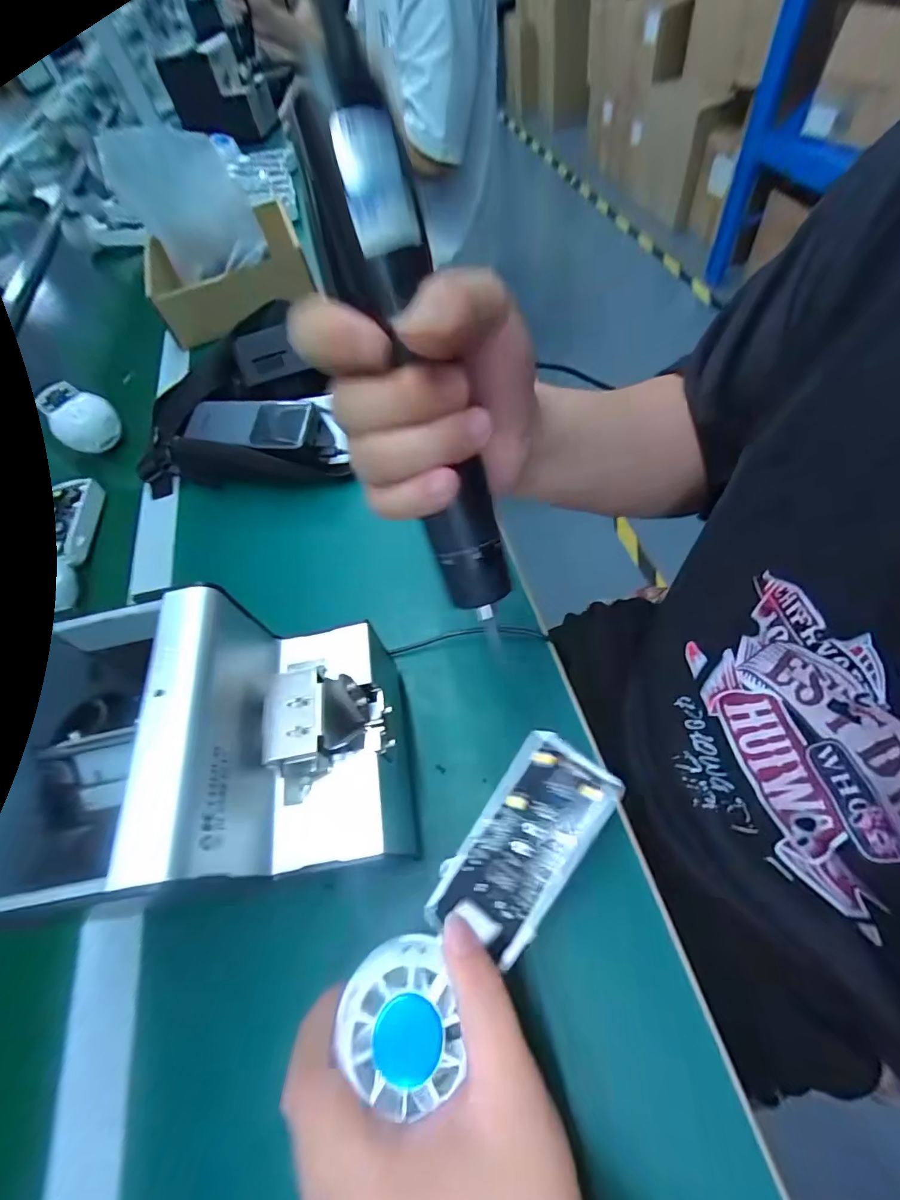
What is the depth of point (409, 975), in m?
0.199
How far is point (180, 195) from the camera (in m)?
0.605
